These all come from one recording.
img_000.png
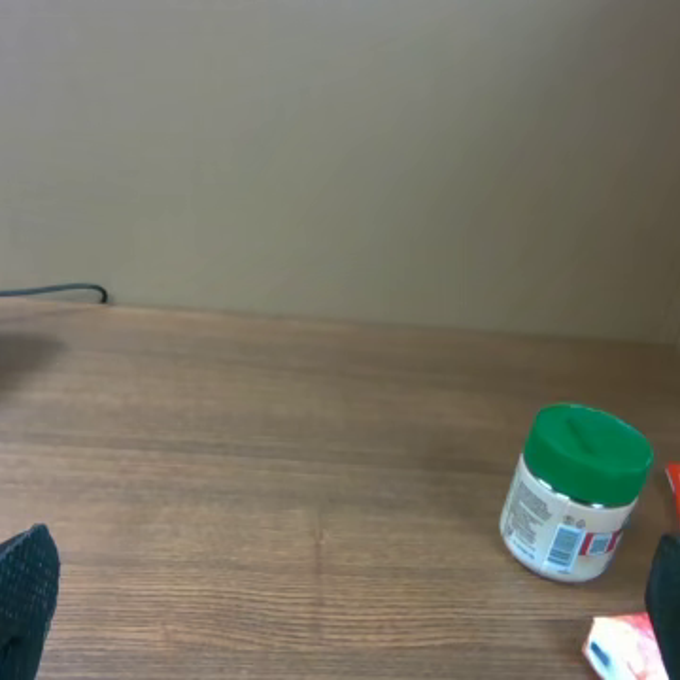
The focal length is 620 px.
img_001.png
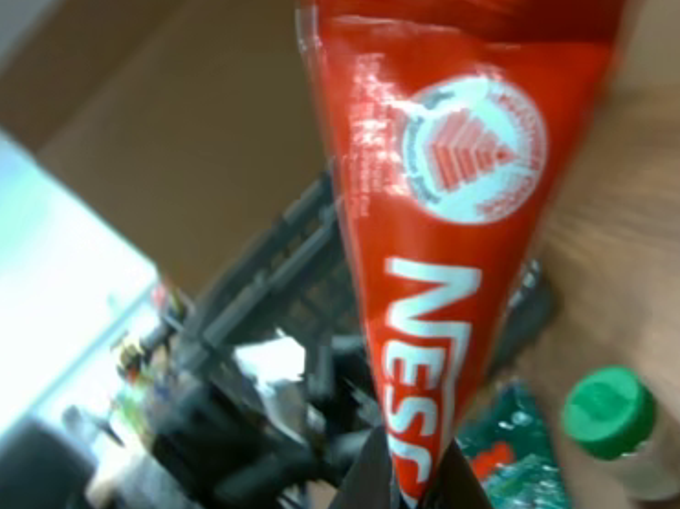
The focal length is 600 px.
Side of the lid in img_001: right.
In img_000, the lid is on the right.
